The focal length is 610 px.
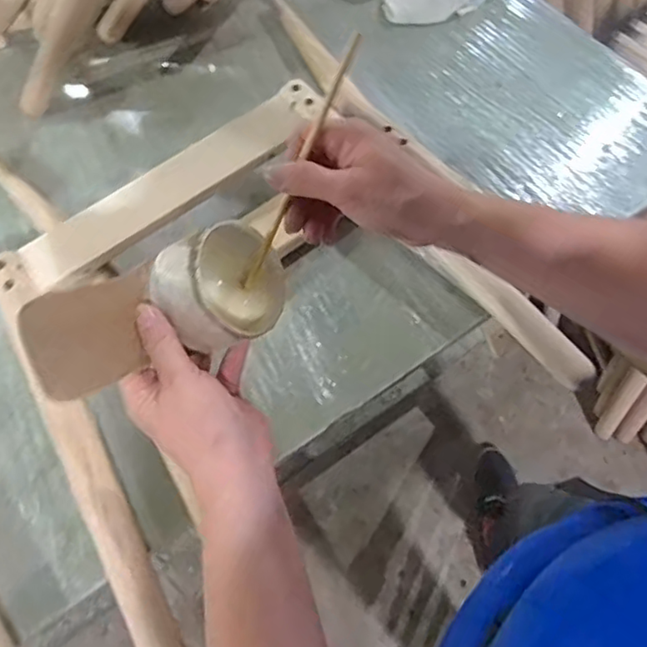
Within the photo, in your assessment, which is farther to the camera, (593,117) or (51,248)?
(593,117)

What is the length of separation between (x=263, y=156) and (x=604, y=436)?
104.2 centimetres

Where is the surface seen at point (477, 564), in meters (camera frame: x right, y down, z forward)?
(0.294, 0.449, 1.280)

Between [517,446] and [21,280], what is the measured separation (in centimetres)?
107.8

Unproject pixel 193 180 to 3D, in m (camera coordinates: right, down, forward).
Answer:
(-0.137, -0.153, 0.633)

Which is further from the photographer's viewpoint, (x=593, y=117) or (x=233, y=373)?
(x=593, y=117)

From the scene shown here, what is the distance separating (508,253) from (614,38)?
115.9 cm

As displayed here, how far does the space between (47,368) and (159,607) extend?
27.9 centimetres

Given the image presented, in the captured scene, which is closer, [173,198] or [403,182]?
[403,182]

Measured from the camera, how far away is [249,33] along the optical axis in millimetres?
789

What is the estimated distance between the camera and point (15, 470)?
60.7cm

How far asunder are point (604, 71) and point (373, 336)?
1.482ft

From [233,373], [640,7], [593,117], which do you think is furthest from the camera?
[640,7]

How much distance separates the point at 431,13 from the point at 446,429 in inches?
35.48

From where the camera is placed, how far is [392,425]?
4.609 feet

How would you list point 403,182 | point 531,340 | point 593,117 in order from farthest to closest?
point 593,117 > point 531,340 > point 403,182

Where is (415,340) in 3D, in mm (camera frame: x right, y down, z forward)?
(91, 13, 620)

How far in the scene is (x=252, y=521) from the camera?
1.169ft

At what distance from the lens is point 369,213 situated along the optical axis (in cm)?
36.7

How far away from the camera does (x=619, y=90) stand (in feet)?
2.338

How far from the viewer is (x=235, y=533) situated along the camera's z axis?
35.4 centimetres

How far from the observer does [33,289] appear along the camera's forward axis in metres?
0.603

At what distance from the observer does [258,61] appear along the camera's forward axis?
0.767 m
